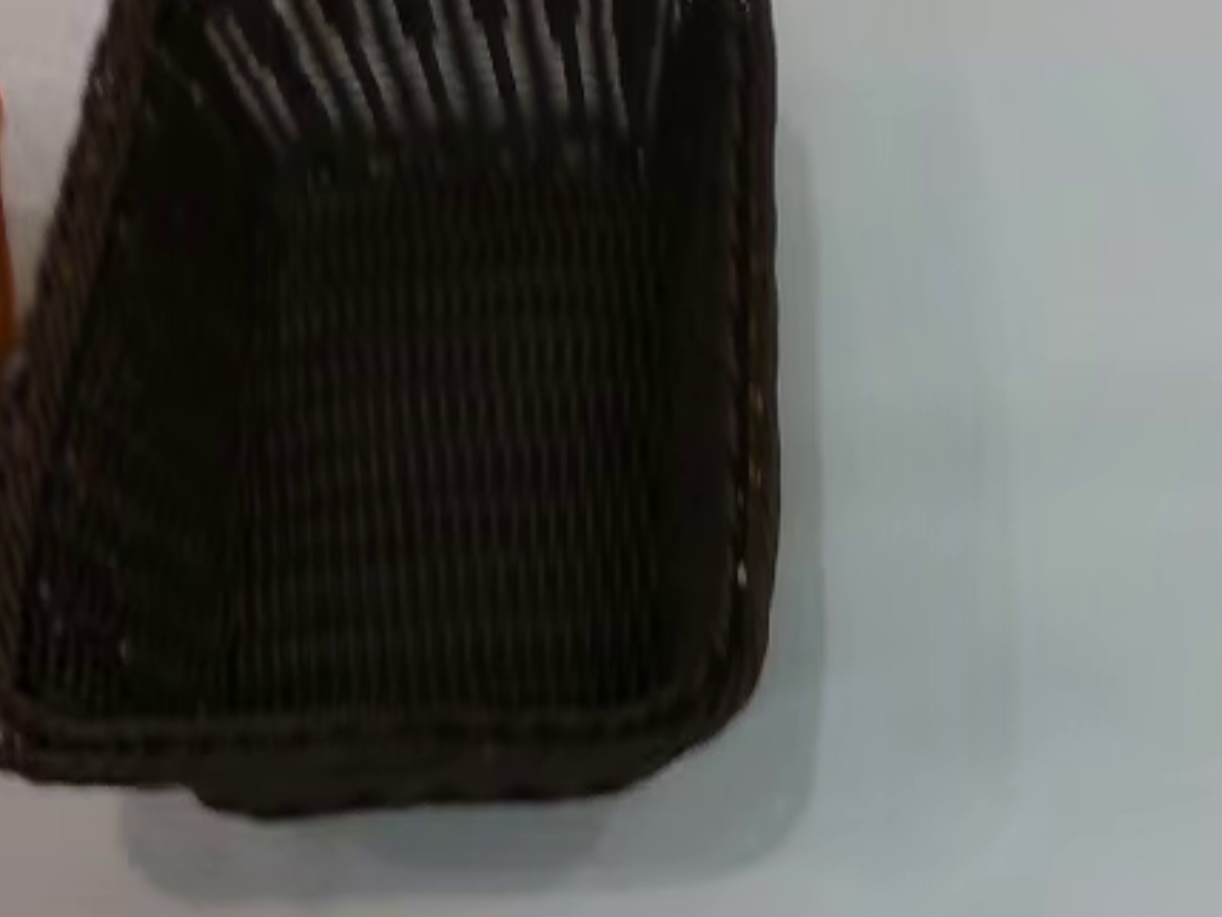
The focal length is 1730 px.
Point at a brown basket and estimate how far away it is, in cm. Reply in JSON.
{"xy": [383, 471], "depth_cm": 56.1}
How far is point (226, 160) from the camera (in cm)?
59.8
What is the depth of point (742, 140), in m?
0.524
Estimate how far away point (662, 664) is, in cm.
51.5
